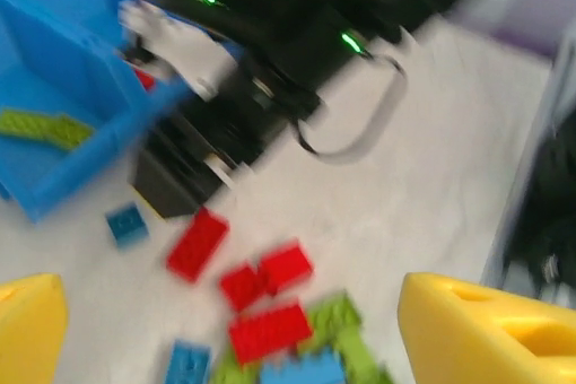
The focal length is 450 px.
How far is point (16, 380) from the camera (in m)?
0.073
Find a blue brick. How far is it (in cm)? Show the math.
Pixel: (125, 223)
Opposite edges: (118, 210), (135, 242)
Apparent size = sqrt((135 - 118)^2 + (242 - 210)^2) = 36 px
Physical size: about 3.5 cm
Distance = focal length * physical size / apparent size = 450 * 3.5 / 36 = 43.8 cm
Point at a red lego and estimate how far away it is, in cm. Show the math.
Pixel: (188, 258)
Opposite edges: (178, 274), (215, 216)
Apparent size = sqrt((215 - 178)^2 + (274 - 216)^2) = 69 px
Physical size: about 6.4 cm
Distance = focal length * physical size / apparent size = 450 * 6.4 / 69 = 41.7 cm
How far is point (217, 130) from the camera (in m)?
0.280
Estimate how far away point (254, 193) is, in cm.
46.8
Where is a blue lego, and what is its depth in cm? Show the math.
Pixel: (185, 378)
Opposite edges: (168, 368), (206, 378)
Apparent size = sqrt((206 - 168)^2 + (378 - 368)^2) = 39 px
Physical size: about 3.0 cm
Distance = focal length * physical size / apparent size = 450 * 3.0 / 39 = 34.6 cm
